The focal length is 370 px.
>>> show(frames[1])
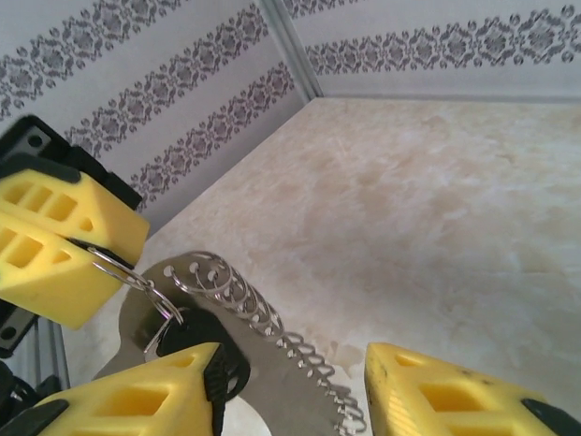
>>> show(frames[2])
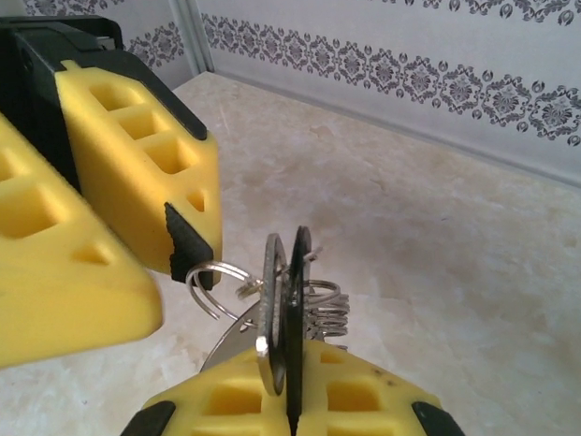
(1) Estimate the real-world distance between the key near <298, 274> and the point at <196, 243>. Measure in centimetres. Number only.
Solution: 3.7
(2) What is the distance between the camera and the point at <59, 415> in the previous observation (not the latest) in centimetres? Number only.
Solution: 6.1
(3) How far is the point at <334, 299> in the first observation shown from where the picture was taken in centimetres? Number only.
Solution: 41.0
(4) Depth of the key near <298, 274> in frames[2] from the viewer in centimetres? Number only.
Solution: 5.4
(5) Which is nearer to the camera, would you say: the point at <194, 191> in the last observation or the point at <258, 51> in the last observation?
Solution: point at <194, 191> in the last observation
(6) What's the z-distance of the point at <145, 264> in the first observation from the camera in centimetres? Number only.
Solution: 66.5
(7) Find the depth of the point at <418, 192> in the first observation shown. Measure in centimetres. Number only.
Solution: 47.2
